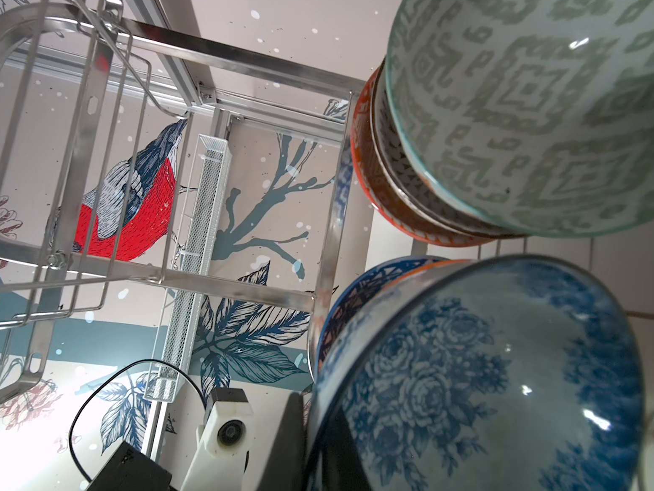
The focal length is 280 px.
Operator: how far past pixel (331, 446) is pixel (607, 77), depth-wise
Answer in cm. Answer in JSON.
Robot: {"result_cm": 6.3}
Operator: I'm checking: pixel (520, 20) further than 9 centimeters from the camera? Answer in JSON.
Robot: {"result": true}
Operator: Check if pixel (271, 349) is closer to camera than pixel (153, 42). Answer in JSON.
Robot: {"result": false}
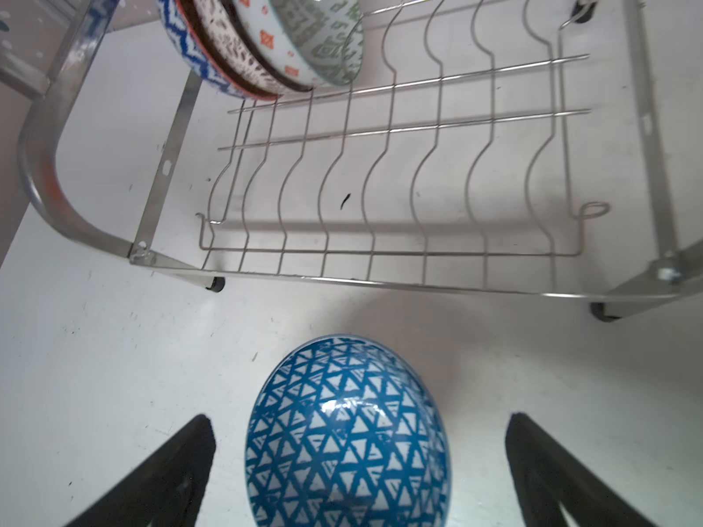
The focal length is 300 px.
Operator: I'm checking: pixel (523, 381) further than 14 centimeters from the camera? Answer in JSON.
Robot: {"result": true}
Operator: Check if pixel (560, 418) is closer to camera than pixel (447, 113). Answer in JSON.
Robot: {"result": true}
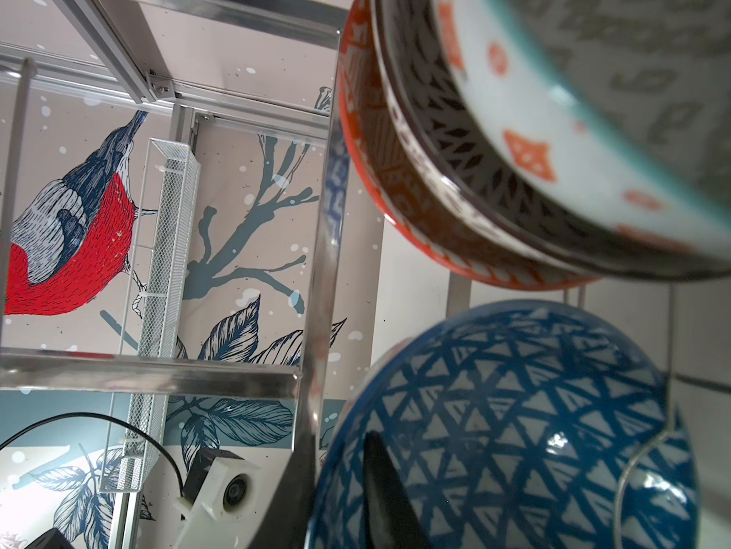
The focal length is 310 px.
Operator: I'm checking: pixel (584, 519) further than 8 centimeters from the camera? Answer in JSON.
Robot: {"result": true}
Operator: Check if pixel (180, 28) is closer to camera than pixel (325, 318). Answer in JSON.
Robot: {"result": false}
